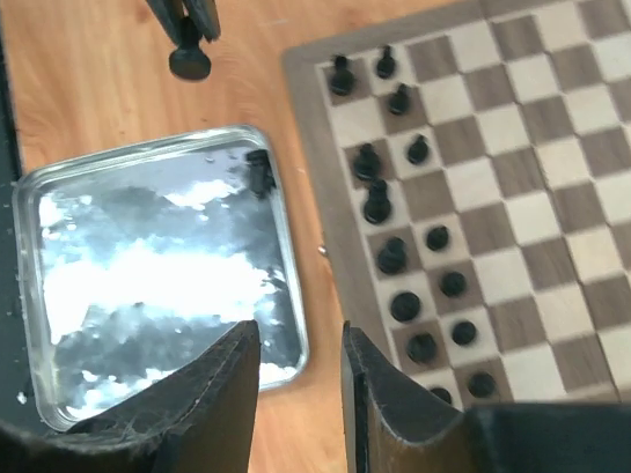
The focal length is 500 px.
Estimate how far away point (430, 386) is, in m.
0.30
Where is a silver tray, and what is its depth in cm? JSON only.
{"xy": [158, 260], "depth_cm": 34.5}
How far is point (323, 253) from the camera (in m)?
0.34
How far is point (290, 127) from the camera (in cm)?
36.1
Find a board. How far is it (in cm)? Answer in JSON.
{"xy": [603, 185], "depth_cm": 31.0}
